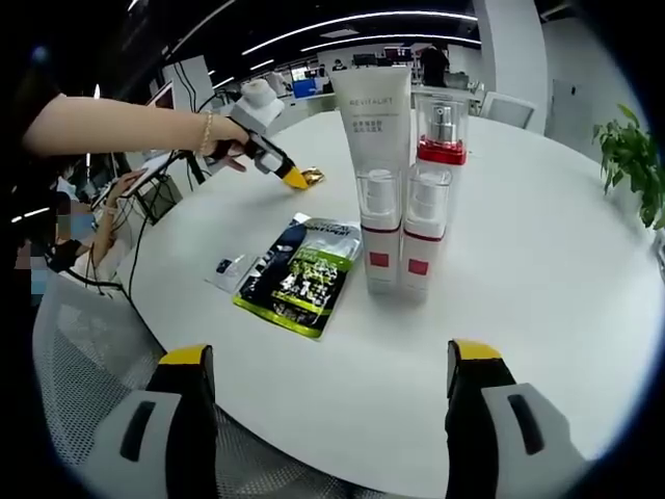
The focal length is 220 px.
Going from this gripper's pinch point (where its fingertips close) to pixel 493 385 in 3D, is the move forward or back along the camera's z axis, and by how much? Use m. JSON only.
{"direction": "back", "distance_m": 0.072}

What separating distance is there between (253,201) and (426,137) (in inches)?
13.54

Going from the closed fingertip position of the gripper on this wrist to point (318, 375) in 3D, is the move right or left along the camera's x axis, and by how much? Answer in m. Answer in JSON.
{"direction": "left", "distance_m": 0.021}

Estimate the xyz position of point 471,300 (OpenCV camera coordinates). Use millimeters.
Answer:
(136, 49, 177)

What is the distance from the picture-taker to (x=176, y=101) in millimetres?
439

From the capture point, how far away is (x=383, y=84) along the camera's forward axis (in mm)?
120

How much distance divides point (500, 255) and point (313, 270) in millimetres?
224

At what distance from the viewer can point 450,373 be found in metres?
0.08

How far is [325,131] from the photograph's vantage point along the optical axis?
687mm

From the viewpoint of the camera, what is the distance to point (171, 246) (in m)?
0.35

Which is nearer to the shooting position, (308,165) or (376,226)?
(376,226)

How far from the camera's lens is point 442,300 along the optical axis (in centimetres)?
18.6

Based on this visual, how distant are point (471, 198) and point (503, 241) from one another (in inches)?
3.96

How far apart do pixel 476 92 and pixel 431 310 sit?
4.32 metres

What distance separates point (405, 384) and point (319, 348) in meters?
0.08

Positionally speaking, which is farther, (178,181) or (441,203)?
(178,181)

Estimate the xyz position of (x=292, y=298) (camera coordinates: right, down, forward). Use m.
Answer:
(-0.038, 0.050, 0.218)

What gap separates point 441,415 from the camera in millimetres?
114

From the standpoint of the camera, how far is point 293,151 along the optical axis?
576mm

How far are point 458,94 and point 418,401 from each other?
2854 millimetres

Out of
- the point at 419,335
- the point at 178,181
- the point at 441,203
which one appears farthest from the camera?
the point at 178,181

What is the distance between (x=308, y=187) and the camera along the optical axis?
0.39m

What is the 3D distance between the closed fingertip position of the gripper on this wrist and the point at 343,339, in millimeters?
58

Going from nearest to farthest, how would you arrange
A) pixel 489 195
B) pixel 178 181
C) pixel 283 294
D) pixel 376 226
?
1. pixel 376 226
2. pixel 283 294
3. pixel 489 195
4. pixel 178 181

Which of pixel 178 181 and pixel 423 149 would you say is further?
pixel 178 181

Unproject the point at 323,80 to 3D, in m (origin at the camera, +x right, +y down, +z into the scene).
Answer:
(-0.086, -2.251, 2.282)

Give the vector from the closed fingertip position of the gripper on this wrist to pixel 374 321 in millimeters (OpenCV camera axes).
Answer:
(29, 9, 60)
